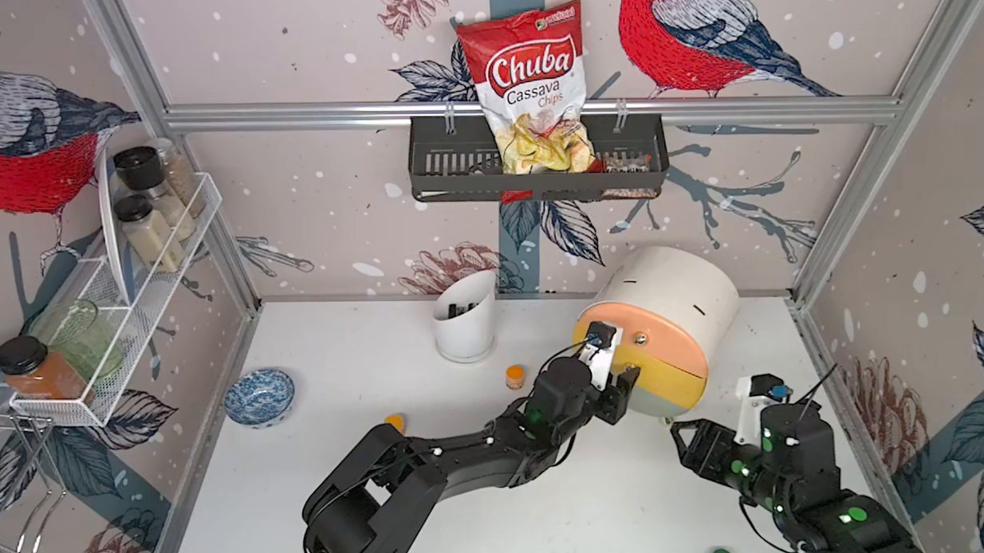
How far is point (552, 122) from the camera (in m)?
0.872
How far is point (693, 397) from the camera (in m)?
0.914
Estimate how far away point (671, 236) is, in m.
1.188
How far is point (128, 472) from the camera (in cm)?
88.5
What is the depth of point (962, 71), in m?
0.871
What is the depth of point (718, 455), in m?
0.698
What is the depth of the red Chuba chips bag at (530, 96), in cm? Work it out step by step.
Actual size ≈ 16.6 cm
Opposite edges: (475, 107), (585, 85)
Size in the image = √((585 − 475)² + (107 − 85)²) = 112 px
Focal length ≈ 580 px
Depth = focal length × actual size / size in the image = 580 × 16.6 / 112 = 86.0 cm
